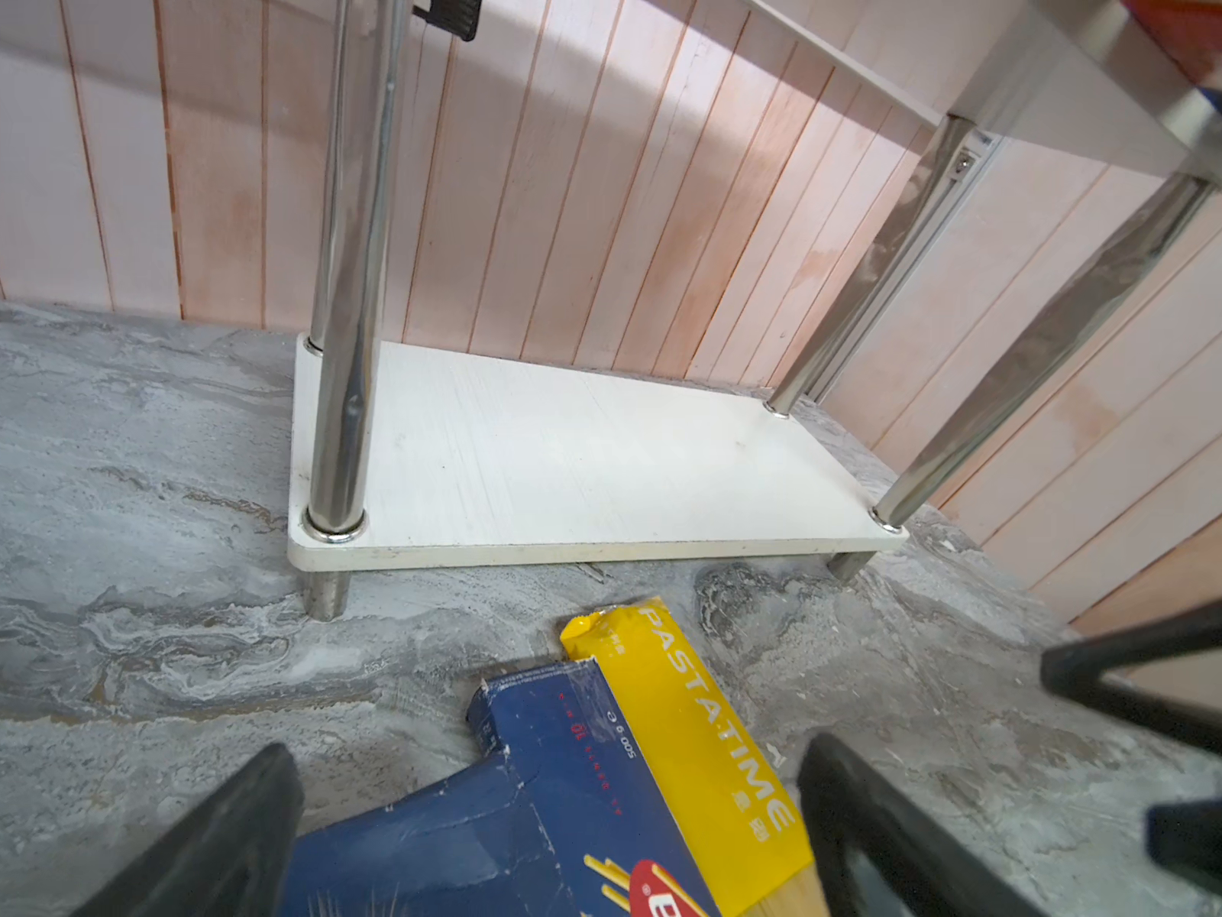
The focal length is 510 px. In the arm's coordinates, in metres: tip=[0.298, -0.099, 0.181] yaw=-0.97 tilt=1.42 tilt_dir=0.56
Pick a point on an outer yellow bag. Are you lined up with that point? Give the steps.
Outer yellow bag: pixel (738, 819)
Spot straight below the gripper: below the image
Error right in the image ~ 0.146 m
Error up in the image ~ 0.064 m
Image right, in the arm's axes = (cos(yaw), sin(yaw)) = (cos(-0.97), sin(-0.97)) = (0.565, -0.825)
Image up, in the arm's axes = (-sin(yaw), cos(yaw)) = (0.825, 0.565)
Move = error right * image right + error up * image up = 0.146 * (0.565, -0.825) + 0.064 * (0.825, 0.565) = (0.135, -0.084) m
New position = tip + move = (0.298, -0.099) + (0.135, -0.084) = (0.433, -0.183) m
Length of the move = sqrt(0.135**2 + (-0.084)**2) = 0.159 m
Lined up (within 0.02 m)? 0.159 >= 0.02, so no
